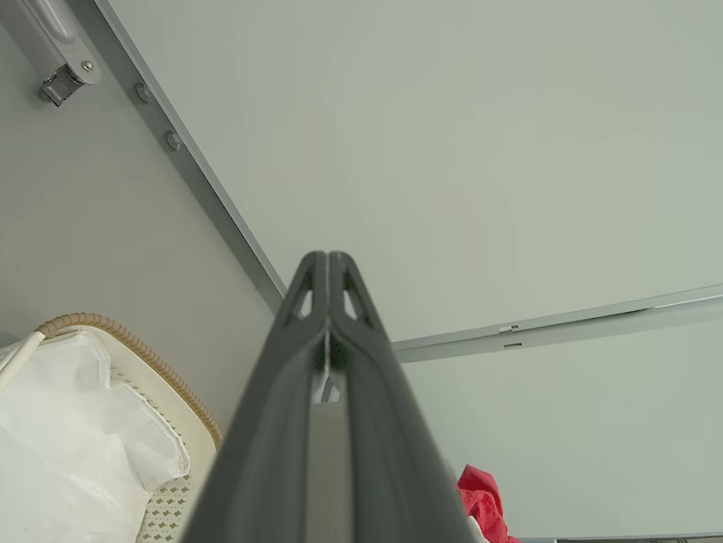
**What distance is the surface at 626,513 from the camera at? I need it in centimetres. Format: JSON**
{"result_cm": 118.4}

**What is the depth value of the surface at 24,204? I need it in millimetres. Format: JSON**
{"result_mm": 488}

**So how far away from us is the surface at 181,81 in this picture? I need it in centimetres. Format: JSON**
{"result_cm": 63.4}

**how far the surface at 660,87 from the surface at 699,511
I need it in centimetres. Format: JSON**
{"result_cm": 114.9}

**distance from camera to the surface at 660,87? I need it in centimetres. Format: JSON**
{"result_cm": 59.6}

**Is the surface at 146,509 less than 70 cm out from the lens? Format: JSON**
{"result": true}

